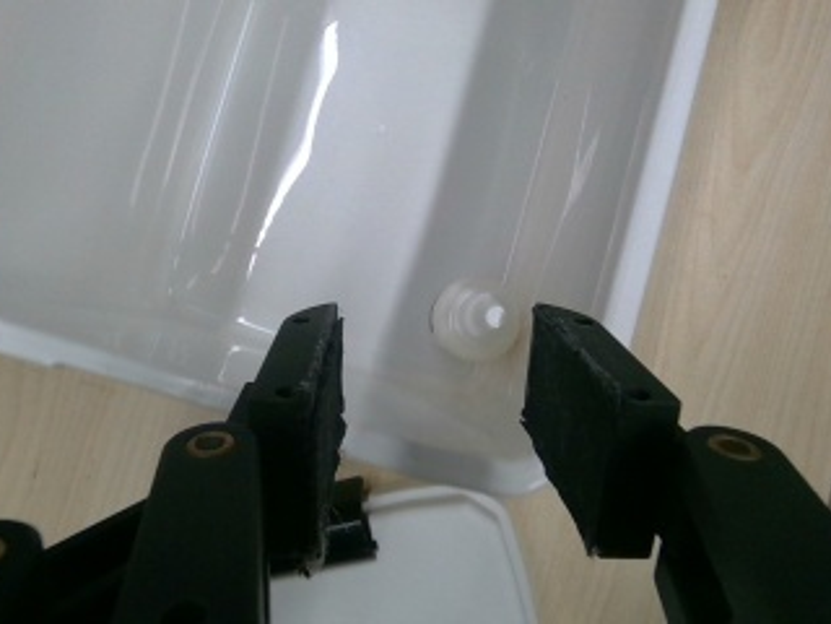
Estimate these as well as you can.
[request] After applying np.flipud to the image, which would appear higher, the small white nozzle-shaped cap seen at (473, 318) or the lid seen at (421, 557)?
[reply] the lid
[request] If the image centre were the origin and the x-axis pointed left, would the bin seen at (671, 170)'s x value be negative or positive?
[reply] negative
